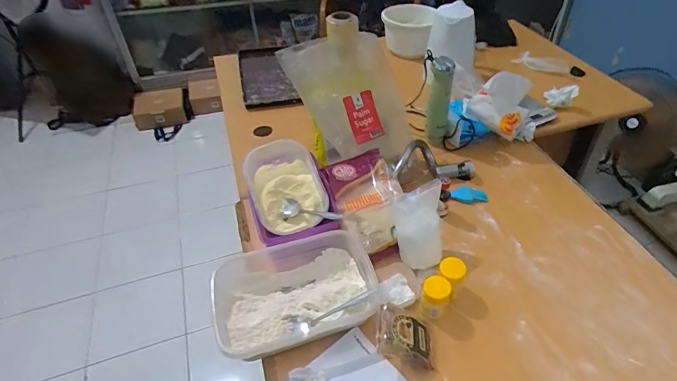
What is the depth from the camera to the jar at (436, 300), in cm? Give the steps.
Edge pixels: (438, 274), (433, 320)
Physical size across the line of sight ≈ 7.7 cm
Size in pixels = √((438 − 433)² + (320 − 274)²) = 46 px
Focal length ≈ 410 px
Distance from the camera = focal length × physical size / size in pixels = 410 × 7.7 / 46 = 68.6 cm
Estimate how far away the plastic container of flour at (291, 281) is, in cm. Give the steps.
Edge pixels: (213, 321), (373, 267)
Physical size across the line of sight ≈ 28.0 cm
Size in pixels = √((373 − 213)² + (321 − 267)²) = 169 px
Distance from the camera = focal length × physical size / size in pixels = 410 × 28.0 / 169 = 67.9 cm
